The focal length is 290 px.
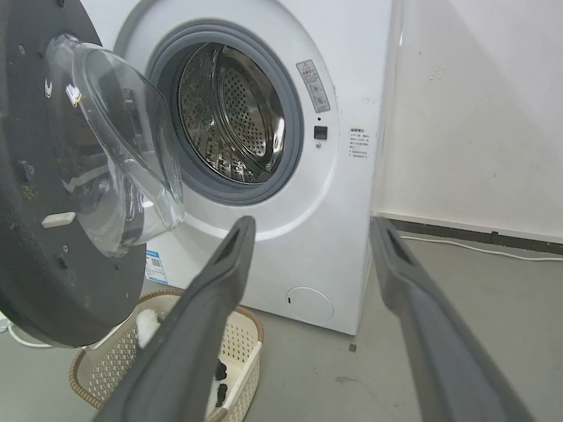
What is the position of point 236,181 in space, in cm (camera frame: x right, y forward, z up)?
(-9.4, 62.6, 6.2)

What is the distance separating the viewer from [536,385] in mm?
535

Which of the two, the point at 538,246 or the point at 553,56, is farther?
the point at 538,246

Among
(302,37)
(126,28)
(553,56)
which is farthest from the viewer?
(553,56)

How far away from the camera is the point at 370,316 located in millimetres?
735

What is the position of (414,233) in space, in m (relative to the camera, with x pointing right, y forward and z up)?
(0.499, 1.044, -0.084)

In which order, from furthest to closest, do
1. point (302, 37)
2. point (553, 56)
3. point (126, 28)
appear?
point (553, 56) → point (126, 28) → point (302, 37)

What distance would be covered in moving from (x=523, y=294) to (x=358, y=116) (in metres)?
0.754

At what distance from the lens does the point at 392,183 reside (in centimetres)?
99.3

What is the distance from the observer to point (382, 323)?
2.338ft

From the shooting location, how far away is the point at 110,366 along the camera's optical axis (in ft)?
1.872

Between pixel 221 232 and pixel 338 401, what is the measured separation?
16.63 inches

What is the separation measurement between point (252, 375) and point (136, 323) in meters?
0.253

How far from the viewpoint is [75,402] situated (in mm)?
595

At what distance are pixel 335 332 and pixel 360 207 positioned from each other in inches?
14.41

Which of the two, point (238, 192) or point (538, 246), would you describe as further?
point (538, 246)

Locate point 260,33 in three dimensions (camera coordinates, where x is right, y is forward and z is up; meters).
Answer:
(-0.032, 0.449, 0.278)

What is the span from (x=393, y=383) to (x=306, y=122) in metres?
0.551

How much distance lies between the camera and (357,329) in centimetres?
64.7

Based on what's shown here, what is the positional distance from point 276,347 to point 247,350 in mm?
100

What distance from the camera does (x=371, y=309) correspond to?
2.465 feet

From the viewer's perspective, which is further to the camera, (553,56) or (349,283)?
(553,56)

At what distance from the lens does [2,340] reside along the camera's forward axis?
0.740m
